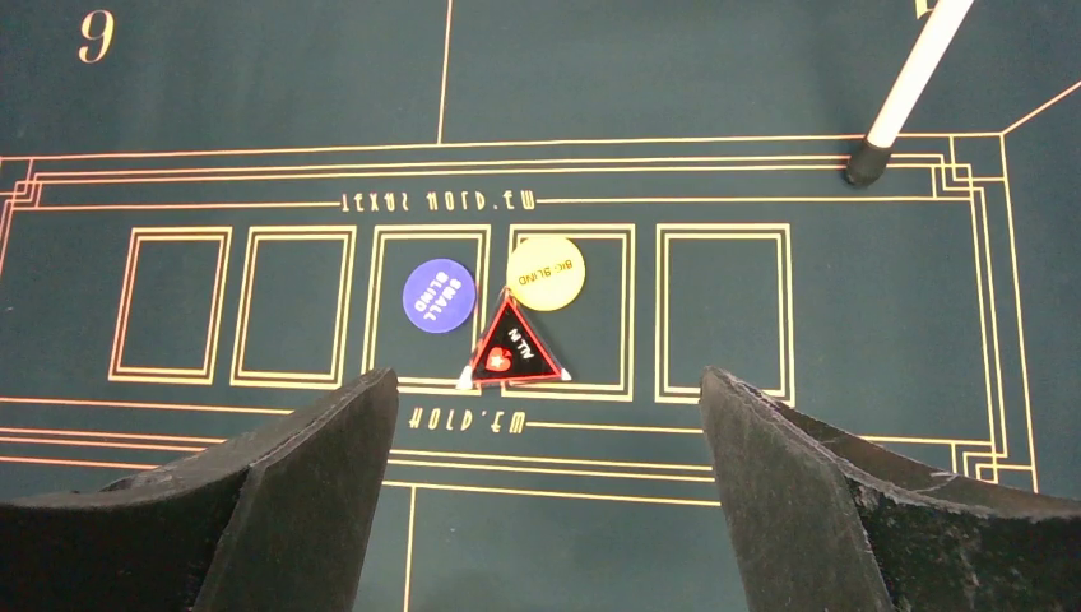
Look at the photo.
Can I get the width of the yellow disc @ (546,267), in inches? ~1.9 inches
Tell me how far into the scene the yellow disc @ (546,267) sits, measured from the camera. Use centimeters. ~34.2 centimeters
